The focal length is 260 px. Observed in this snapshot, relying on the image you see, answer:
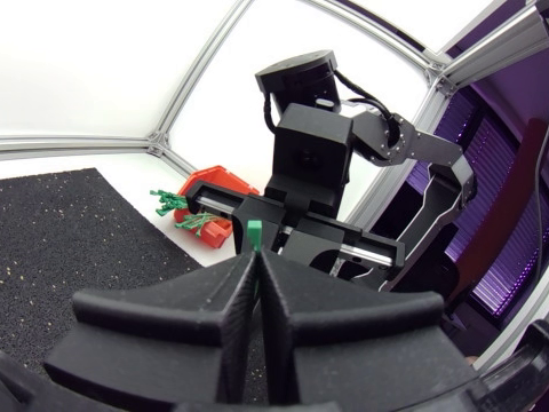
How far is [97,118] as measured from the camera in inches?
21.80

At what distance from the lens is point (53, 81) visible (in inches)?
13.95

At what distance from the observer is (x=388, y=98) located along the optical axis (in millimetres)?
713

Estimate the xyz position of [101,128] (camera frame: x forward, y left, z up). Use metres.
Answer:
(0.590, 0.488, 0.212)

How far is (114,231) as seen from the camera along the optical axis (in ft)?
1.291

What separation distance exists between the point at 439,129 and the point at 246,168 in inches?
93.82

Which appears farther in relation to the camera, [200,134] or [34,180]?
[200,134]

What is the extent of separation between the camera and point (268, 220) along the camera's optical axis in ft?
0.530

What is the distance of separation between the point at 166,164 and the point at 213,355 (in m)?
0.895

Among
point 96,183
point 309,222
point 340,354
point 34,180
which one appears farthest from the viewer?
point 96,183

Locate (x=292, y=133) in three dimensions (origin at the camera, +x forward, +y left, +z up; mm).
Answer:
(142, -10, 41)

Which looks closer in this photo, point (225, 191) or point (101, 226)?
point (225, 191)

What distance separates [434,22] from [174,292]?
2.572ft

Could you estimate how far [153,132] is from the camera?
825 mm

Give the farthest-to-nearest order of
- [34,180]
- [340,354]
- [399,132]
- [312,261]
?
[34,180], [399,132], [312,261], [340,354]

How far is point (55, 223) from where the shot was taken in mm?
302

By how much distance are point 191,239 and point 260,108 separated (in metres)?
0.476

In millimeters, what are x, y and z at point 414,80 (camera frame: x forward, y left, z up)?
(684, -465, 394)

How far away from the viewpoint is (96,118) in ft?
1.809

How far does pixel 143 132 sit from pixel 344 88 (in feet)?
2.235

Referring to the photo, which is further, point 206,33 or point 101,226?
point 206,33

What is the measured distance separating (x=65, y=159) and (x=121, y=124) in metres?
0.243

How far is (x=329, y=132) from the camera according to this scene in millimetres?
139
